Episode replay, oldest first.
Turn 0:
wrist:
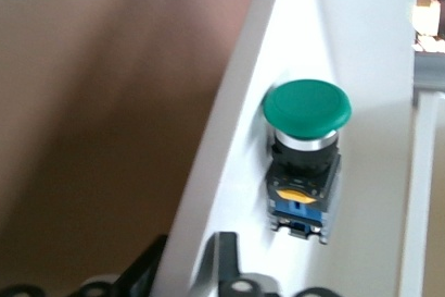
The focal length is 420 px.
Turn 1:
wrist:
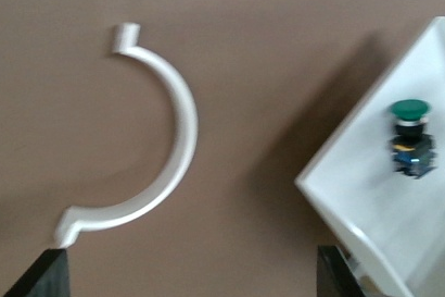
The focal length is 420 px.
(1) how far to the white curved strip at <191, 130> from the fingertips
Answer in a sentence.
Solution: The gap between the jaw tips and the white curved strip at <191, 130> is about 23.7cm.
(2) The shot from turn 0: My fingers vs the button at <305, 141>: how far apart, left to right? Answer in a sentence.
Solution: To line the gripper up with the button at <305, 141>, it needs to move 5.0cm right.
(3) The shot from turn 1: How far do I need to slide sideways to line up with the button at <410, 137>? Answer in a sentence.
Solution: The horizontal offset in the image from the tool tip to the button at <410, 137> is 21.4cm right.
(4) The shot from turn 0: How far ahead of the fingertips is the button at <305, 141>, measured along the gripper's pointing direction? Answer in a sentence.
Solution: The remaining forward travel before the fingers are even with the button at <305, 141> is 3.6cm.
